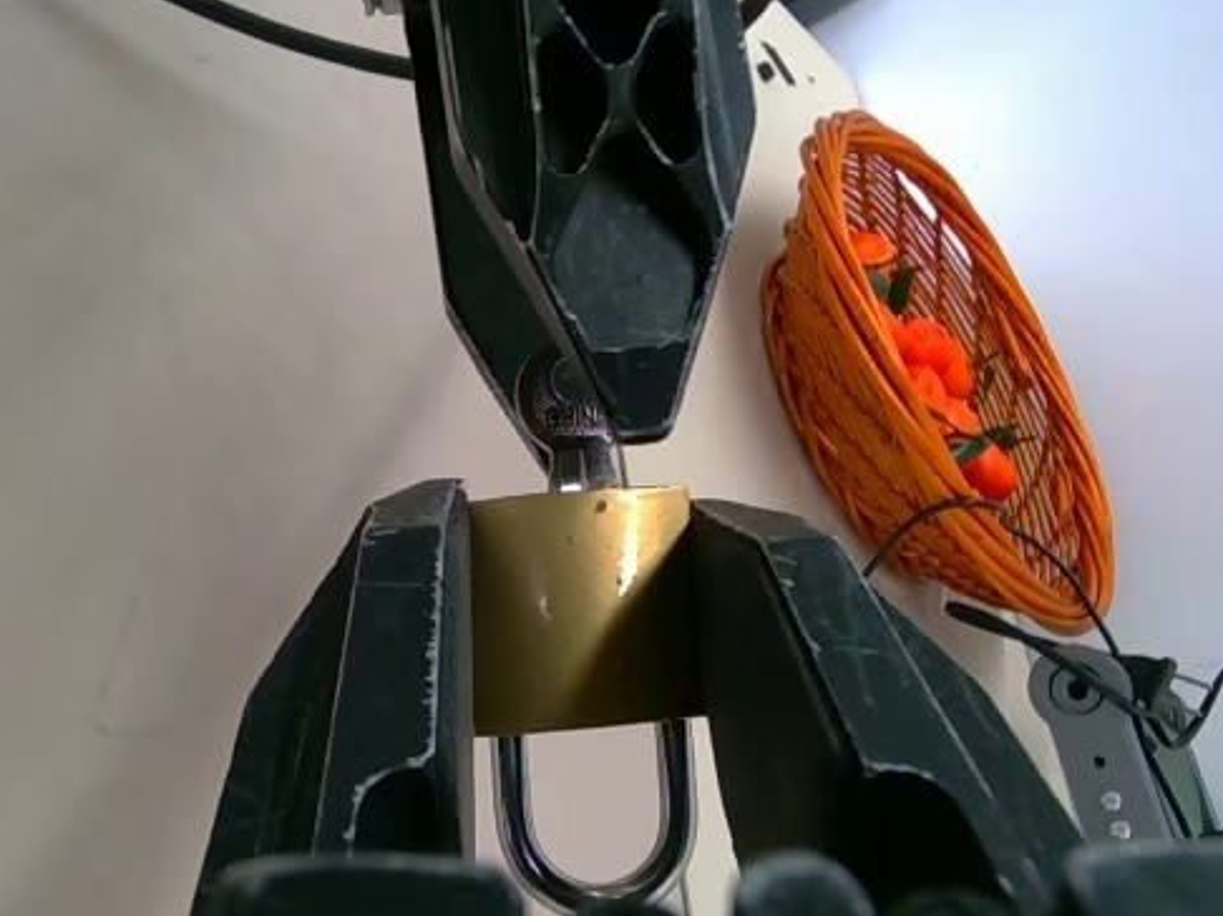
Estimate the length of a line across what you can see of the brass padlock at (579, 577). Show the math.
True size ~ 2.2 cm
Opposite edges: (574, 493), (588, 727)
Apparent size = sqrt((588 - 574)**2 + (727 - 493)**2) = 234 px
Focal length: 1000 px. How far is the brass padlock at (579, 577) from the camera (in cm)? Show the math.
Depth = focal length * true size / apparent size = 1000 * 2.2 / 234 = 9.4 cm
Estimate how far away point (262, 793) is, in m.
0.07
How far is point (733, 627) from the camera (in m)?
0.09
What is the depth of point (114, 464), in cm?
21.0
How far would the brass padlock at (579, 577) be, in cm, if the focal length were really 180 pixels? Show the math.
Depth = focal length * true size / apparent size = 180 * 2.2 / 234 = 1.7 cm
